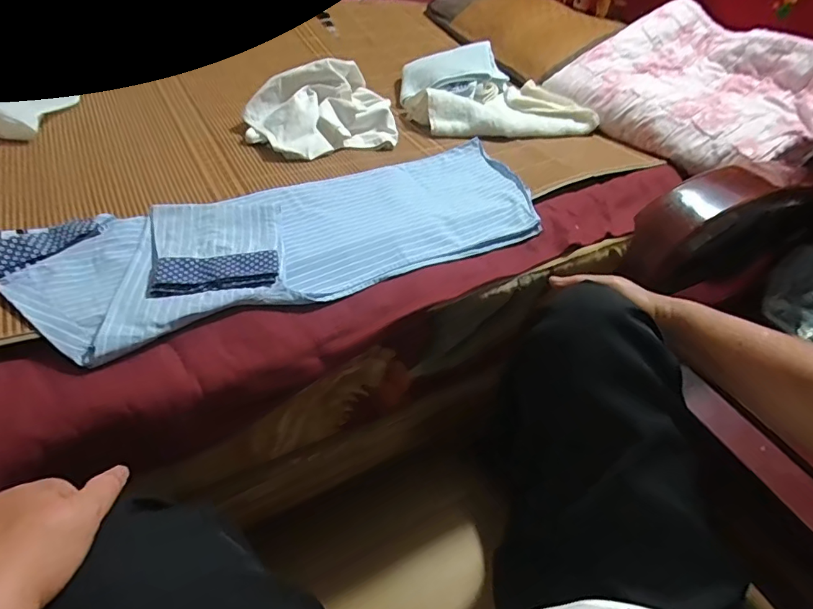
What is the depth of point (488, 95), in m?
0.934
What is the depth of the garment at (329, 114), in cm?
81.7
